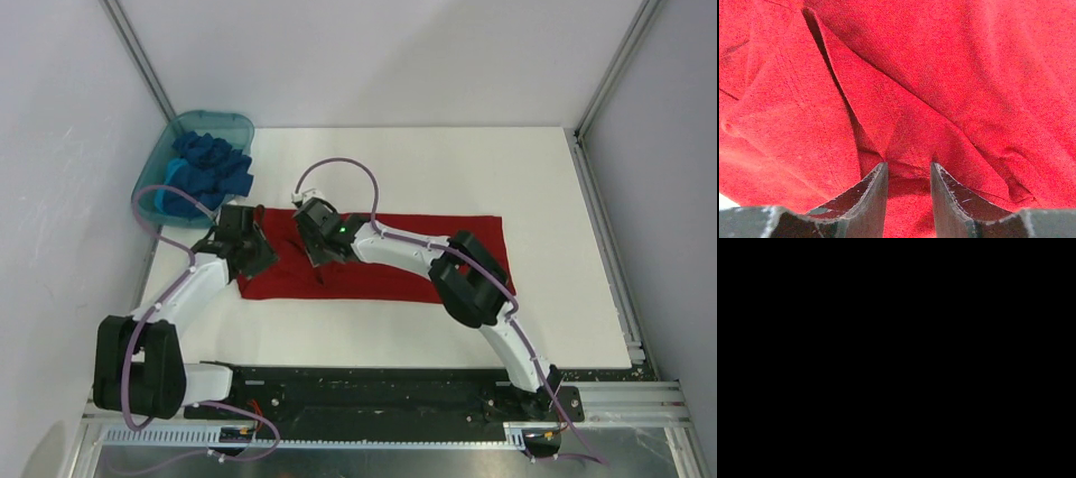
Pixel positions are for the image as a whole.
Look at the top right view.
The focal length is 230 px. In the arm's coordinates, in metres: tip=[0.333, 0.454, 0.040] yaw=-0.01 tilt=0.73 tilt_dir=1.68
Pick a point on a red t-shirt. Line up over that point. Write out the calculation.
Red t-shirt: at (984, 76)
Where the gripper would land: (907, 166)
Error right in the image ≈ 0.046 m
Error up in the image ≈ 0.056 m
Image right, in the arm's axes = (cos(yaw), sin(yaw)) = (cos(-0.01), sin(-0.01)) = (1.000, -0.010)
Image up, in the arm's axes = (-sin(yaw), cos(yaw)) = (0.010, 1.000)
Move = error right × image right + error up × image up = 0.046 × (1.000, -0.010) + 0.056 × (0.010, 1.000) = (0.047, 0.056) m
New position = tip + move = (0.333, 0.454) + (0.047, 0.056) = (0.380, 0.510) m
Distance to move = √(0.047² + 0.056²) = 0.073 m
Lined up before the move (within 0.02 m)? 0.073 ≥ 0.02, so no
